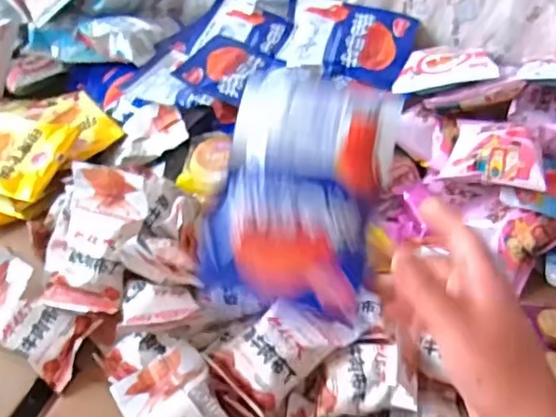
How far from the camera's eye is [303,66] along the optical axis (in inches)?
28.34

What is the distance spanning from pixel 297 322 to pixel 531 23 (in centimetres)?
48.8

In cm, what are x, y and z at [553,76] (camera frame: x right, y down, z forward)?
(31.6, -15.0, 63.1)

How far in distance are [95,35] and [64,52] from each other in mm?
67

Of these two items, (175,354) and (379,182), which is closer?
(379,182)

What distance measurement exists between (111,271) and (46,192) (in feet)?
0.471

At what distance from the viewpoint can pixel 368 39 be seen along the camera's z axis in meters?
0.726

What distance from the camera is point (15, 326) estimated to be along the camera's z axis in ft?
1.791

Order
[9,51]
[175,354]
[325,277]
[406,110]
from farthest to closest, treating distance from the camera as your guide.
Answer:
[9,51] > [406,110] > [175,354] > [325,277]

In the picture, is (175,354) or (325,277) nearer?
(325,277)

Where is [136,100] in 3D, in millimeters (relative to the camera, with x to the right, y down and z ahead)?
(-171, -133, 710)

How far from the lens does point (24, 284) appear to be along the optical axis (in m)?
0.568

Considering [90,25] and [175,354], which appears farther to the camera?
[90,25]

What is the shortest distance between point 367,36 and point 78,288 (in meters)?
0.458

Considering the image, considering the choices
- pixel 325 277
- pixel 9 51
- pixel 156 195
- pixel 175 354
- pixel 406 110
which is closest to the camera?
pixel 325 277

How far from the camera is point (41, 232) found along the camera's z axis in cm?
60.0

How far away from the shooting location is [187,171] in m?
0.616

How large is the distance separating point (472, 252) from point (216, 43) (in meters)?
0.516

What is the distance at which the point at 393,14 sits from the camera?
0.752 meters

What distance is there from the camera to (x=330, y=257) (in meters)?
0.382

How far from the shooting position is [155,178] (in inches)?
23.07

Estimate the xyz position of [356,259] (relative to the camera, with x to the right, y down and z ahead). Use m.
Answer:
(0.055, 0.035, 0.387)

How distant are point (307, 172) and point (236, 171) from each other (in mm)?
51
